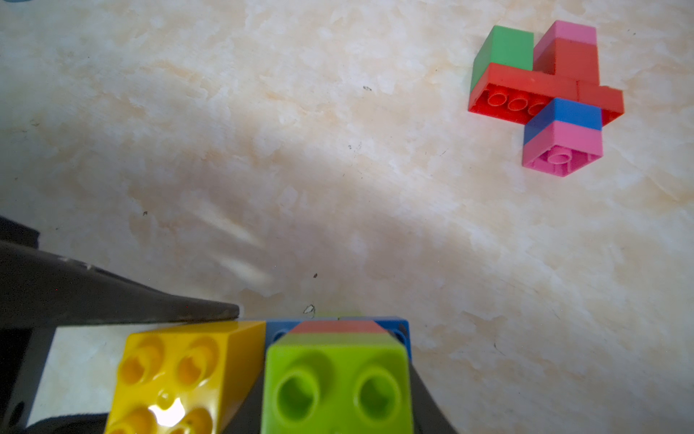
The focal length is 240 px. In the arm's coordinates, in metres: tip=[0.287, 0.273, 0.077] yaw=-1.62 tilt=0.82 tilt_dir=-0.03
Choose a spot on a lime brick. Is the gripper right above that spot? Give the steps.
Lime brick: at (338, 386)
Spot straight below the gripper: (342, 330)
Error right in the image ≈ 0.001 m
Error up in the image ≈ 0.000 m
Image right, in the arm's axes = (cos(yaw), sin(yaw)) = (cos(-1.62), sin(-1.62)) = (-0.049, -0.999)
Image up, in the arm's axes = (-sin(yaw), cos(yaw)) = (0.999, -0.049)
Move = error right × image right + error up × image up = 0.001 × (-0.049, -0.999) + 0.000 × (0.999, -0.049) = (0.000, -0.001) m
New position = tip + move = (0.287, 0.273) + (0.000, -0.001) = (0.287, 0.272) m
Distance to move = √(0.000² + (-0.001)²) = 0.001 m
Lined up (within 0.02 m)? 0.001 < 0.02, so yes
